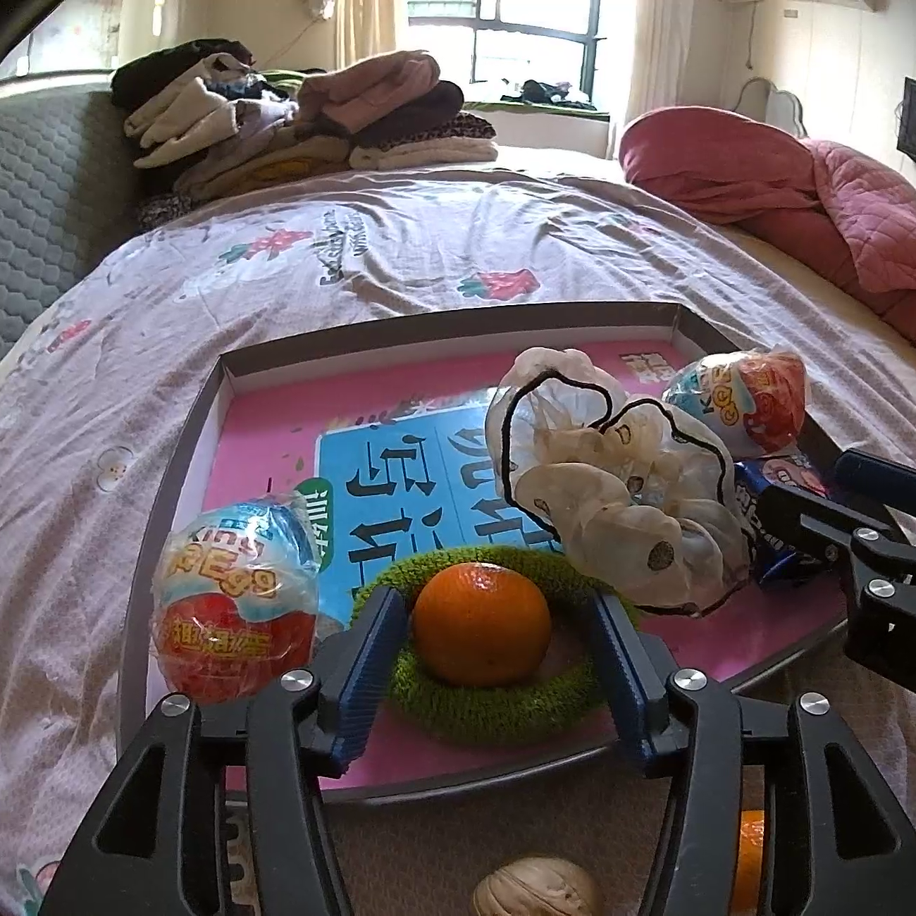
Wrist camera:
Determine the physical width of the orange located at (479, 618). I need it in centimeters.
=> roughly 3.8 centimeters
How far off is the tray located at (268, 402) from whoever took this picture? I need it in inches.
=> roughly 8.6 inches
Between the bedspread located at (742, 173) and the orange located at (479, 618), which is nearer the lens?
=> the orange
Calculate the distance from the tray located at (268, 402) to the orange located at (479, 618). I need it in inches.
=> roughly 7.3 inches
